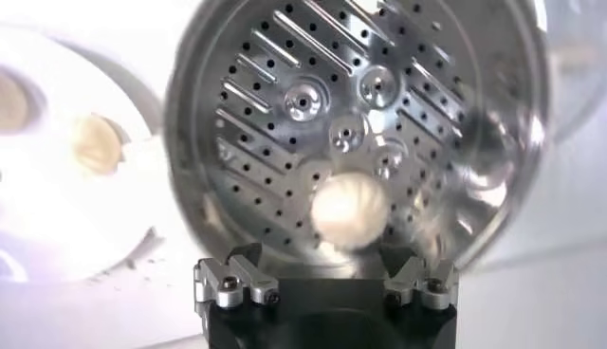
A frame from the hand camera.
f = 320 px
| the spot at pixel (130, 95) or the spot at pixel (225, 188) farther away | the spot at pixel (130, 95) |
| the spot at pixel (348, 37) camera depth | 10.8 inches |
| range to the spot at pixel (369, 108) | 11.7 inches |
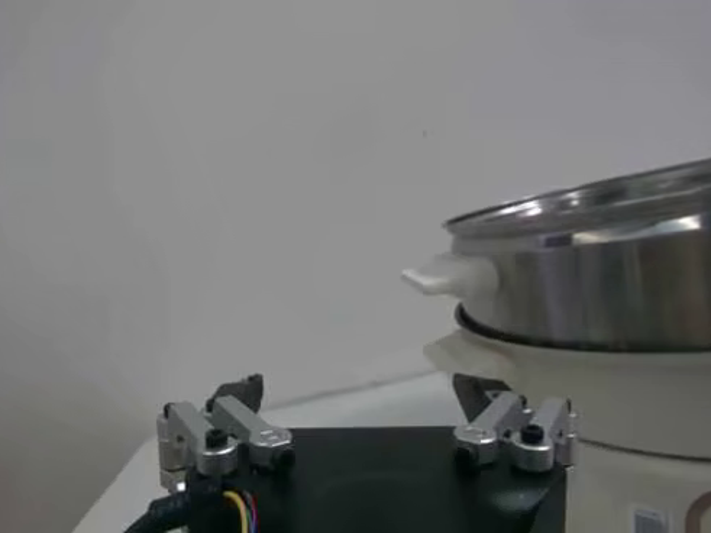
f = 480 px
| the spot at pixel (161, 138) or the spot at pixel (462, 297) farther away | the spot at pixel (161, 138) |
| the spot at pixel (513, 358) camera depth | 11.1 inches |
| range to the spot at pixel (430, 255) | 26.2 inches |
